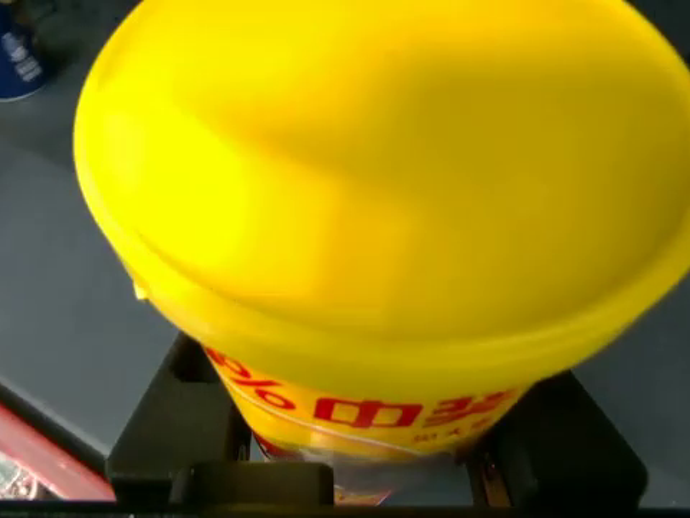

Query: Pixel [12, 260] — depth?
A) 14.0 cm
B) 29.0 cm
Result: B
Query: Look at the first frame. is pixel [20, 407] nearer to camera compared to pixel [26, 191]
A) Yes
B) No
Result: A
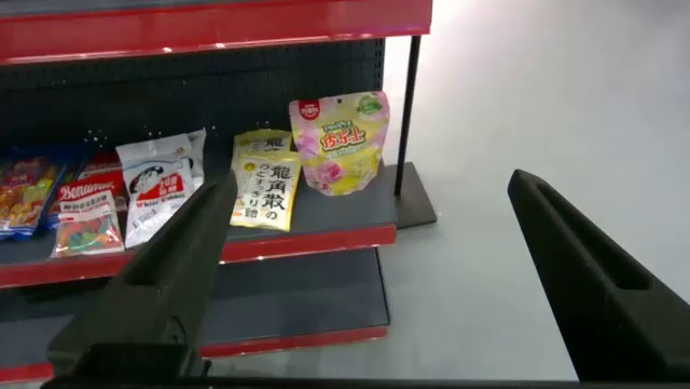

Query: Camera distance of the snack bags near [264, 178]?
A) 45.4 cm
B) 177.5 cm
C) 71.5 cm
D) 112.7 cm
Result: C
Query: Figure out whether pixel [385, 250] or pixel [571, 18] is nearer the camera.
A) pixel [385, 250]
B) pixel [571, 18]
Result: A
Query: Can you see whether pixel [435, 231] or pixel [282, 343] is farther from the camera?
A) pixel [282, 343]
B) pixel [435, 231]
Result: B
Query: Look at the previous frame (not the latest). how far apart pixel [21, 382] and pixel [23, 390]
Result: 0.5 cm
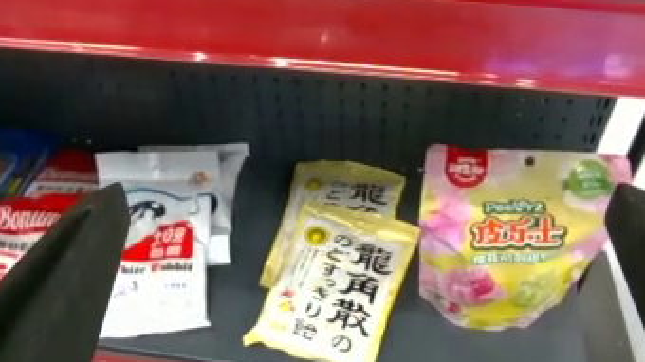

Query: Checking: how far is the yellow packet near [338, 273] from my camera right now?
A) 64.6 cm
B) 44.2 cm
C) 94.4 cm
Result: A
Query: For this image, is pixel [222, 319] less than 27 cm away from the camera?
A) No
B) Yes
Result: A
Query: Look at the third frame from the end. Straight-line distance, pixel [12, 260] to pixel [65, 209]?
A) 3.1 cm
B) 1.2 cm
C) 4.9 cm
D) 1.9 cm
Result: C
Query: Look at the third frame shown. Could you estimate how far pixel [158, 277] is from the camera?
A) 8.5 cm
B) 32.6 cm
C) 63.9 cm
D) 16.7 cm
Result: C
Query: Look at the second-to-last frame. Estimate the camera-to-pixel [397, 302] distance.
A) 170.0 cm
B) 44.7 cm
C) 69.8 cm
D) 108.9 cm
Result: D
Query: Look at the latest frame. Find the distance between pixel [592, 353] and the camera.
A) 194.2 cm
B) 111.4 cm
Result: B
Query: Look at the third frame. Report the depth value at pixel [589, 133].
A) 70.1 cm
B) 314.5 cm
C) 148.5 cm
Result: A
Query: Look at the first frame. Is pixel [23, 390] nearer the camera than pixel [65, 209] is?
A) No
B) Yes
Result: B
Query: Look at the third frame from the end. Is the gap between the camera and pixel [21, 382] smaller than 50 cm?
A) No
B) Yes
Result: B
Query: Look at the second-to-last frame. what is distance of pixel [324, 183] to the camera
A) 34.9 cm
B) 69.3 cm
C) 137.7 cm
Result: B
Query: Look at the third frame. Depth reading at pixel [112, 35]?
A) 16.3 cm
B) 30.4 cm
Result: B
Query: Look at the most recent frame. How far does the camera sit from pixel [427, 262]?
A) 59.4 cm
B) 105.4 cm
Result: A
